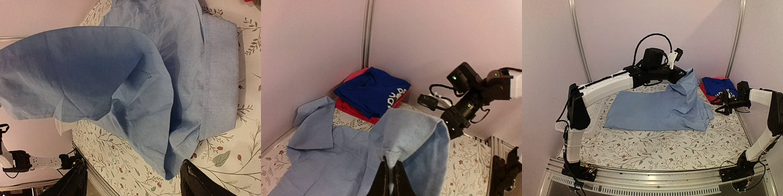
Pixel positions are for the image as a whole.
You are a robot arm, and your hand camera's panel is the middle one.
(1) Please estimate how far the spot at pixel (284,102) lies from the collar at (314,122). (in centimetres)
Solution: 12.6 cm
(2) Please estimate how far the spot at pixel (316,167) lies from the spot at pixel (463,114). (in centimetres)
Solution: 43.5 cm
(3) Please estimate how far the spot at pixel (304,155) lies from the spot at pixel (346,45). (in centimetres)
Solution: 44.3 cm
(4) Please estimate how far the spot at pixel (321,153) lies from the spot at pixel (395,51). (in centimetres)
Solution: 49.8 cm
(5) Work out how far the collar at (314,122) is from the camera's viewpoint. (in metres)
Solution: 0.435 m
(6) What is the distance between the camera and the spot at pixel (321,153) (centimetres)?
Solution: 37.6 cm
